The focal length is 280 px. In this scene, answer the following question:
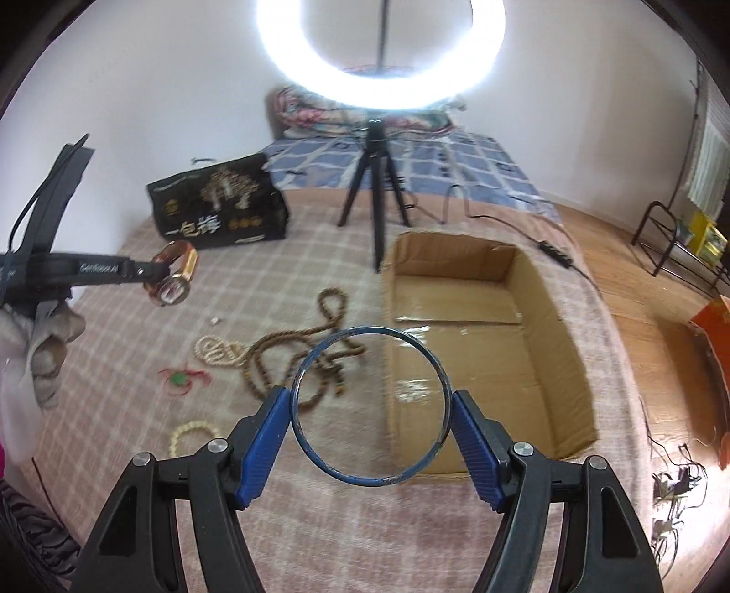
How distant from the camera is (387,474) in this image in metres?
0.204

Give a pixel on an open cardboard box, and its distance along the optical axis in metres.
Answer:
(561, 345), 0.223 metres

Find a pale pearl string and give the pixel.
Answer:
[216,349]

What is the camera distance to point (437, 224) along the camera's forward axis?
453 mm

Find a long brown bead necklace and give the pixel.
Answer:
(292, 337)

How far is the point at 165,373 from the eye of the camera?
259 millimetres

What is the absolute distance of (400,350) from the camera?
280mm

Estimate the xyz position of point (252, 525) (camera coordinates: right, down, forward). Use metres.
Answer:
(-0.093, 0.171, 0.168)

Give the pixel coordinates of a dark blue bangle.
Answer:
(302, 433)

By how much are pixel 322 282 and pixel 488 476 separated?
0.316m

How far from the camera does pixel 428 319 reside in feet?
0.991

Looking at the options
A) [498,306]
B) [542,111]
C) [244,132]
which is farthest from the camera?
[542,111]

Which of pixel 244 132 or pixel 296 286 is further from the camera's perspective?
pixel 244 132

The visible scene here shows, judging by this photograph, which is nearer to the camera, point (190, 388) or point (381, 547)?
point (381, 547)

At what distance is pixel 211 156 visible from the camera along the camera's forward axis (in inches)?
26.77

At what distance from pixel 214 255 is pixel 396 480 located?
431mm

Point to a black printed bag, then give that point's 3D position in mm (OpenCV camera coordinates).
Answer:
(220,210), at (-231, -168, 374)

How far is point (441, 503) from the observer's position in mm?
184

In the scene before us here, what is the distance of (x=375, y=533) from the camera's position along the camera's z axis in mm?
170

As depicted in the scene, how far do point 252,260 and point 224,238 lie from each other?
7.9 centimetres

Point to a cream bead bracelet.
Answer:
(191, 433)

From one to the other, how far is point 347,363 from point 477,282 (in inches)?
7.84

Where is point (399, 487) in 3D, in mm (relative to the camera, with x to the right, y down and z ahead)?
(26, 137, 195)
